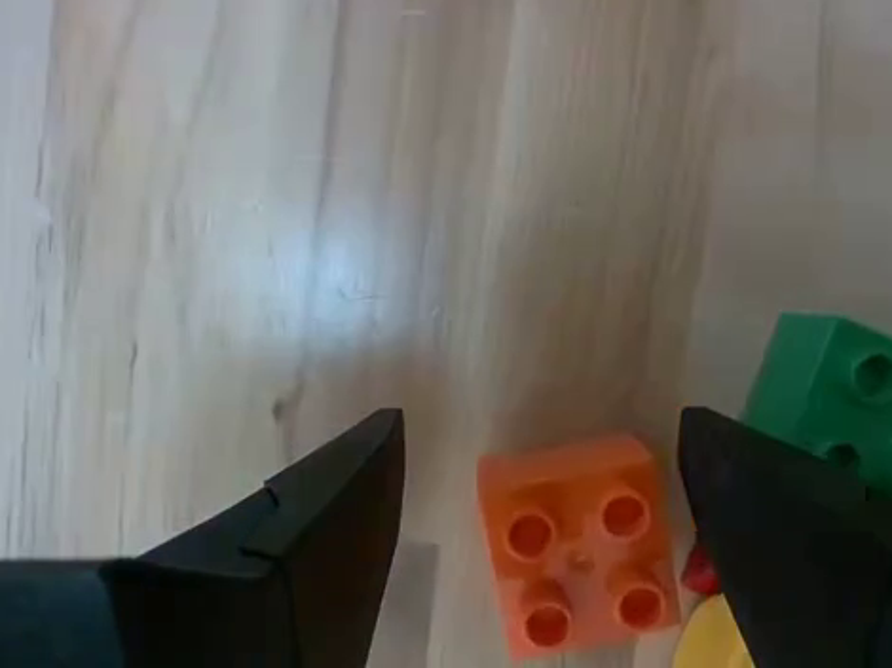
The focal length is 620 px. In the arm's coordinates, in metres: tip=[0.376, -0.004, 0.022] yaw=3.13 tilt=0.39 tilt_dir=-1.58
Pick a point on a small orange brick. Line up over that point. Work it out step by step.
Small orange brick: at (577, 566)
Going straight down, the gripper lands at: (534, 429)
Gap right in the picture: about 0.006 m
Gap up in the picture: about -0.022 m
Picture right, in the arm's axes = (cos(yaw), sin(yaw)) = (cos(3.13), sin(3.13)) = (-1.000, 0.012)
Picture up, in the arm's axes = (-sin(yaw), cos(yaw)) = (-0.012, -1.000)
Move = gap right * picture right + gap up * picture up = 0.006 * (-1.000, 0.012) + (-0.022) * (-0.012, -1.000) = (-0.006, 0.022) m
New position = tip + move = (0.376, -0.004) + (-0.006, 0.022) = (0.370, 0.018) m
Length of the move = sqrt((-0.006)^2 + 0.022^2) = 0.023 m
Lined up before the move (within 0.02 m)? 0.023 >= 0.02, so no
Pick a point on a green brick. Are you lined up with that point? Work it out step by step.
Green brick: at (883, 412)
Going straight down, the gripper lands at: (534, 429)
Gap right in the picture: about 0.060 m
Gap up in the picture: about 0.005 m
Picture right, in the arm's axes = (cos(yaw), sin(yaw)) = (cos(3.13), sin(3.13)) = (-1.000, 0.012)
Picture up, in the arm's axes = (-sin(yaw), cos(yaw)) = (-0.012, -1.000)
Move = gap right * picture right + gap up * picture up = 0.060 * (-1.000, 0.012) + 0.005 * (-0.012, -1.000) = (-0.060, -0.004) m
New position = tip + move = (0.376, -0.004) + (-0.060, -0.004) = (0.316, -0.008) m
Length of the move = sqrt((-0.060)^2 + (-0.004)^2) = 0.060 m
Lined up (within 0.02 m)? 0.060 >= 0.02, so no
